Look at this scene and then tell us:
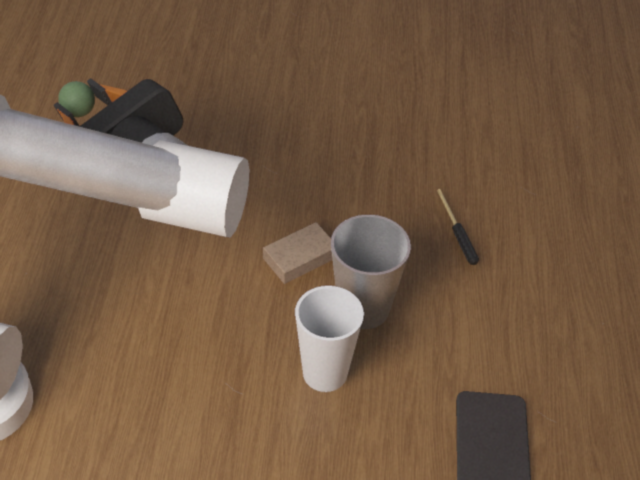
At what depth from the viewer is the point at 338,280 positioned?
3.569 ft

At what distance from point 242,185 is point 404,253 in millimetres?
218

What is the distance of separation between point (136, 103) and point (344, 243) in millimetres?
271

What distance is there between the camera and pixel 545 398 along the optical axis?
108.4 cm

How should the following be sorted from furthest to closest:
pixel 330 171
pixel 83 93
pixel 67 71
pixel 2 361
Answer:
pixel 67 71
pixel 330 171
pixel 83 93
pixel 2 361

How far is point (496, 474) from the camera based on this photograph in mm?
1013

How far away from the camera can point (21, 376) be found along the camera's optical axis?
1.04 metres

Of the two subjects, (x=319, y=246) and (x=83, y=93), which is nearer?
(x=83, y=93)

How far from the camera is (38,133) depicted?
867 millimetres

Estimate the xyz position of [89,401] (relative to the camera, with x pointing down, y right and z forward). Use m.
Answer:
(0.171, -0.244, 1.062)

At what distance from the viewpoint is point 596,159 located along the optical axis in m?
1.33

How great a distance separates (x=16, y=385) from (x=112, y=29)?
25.35 inches

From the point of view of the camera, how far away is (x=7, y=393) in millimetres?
1025

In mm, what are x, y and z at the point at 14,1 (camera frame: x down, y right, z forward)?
(-361, -462, 1518)

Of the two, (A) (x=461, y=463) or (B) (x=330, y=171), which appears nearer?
(A) (x=461, y=463)

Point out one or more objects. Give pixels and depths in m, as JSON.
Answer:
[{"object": "box", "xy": [299, 252], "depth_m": 1.181}, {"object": "cup", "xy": [371, 255], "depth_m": 1.136}]

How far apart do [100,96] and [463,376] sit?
50.5cm

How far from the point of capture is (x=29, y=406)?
1043mm
